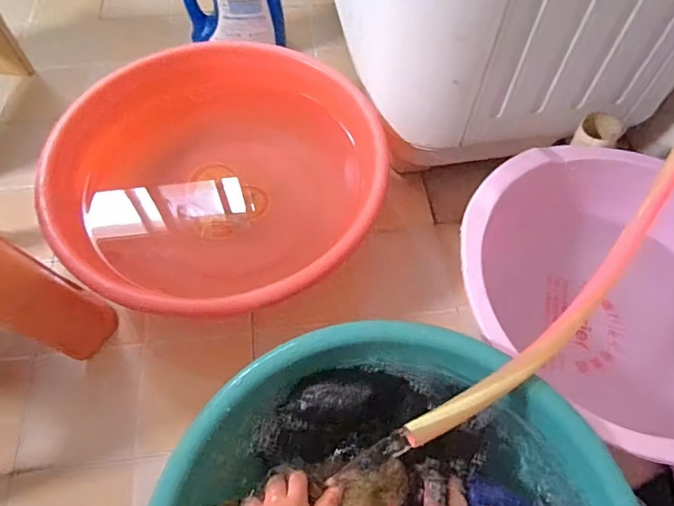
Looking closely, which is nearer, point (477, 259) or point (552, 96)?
point (477, 259)

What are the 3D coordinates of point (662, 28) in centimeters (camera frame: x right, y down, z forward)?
(39.3, -27.2, 57.4)

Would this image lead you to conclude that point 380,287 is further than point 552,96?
Yes

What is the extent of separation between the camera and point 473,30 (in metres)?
0.55

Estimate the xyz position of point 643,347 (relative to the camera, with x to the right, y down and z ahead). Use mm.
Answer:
(414, 128, 641)

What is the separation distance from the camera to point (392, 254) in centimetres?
75.7

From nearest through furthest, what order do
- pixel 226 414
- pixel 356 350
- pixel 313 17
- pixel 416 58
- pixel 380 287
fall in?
1. pixel 226 414
2. pixel 356 350
3. pixel 416 58
4. pixel 380 287
5. pixel 313 17

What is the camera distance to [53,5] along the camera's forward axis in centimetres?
106.1

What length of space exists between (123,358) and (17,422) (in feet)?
0.47

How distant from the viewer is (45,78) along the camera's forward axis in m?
0.95

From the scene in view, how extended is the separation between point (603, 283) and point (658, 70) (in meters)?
0.34

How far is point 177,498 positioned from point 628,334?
1.955 ft

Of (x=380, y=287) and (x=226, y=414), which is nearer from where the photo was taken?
(x=226, y=414)

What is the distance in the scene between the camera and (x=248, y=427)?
0.47 metres

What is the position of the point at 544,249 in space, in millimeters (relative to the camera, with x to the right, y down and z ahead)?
(296, -4, 677)

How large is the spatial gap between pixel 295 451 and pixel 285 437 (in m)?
0.02

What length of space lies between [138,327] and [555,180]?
0.63 meters

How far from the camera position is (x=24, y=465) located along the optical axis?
59.9 cm

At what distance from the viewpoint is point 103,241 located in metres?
0.67

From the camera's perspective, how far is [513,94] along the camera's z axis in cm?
62.7

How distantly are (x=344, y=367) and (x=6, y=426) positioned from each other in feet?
1.48

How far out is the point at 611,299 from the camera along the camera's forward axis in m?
0.66

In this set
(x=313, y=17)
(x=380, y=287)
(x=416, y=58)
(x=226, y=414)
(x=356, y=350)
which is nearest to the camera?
(x=226, y=414)
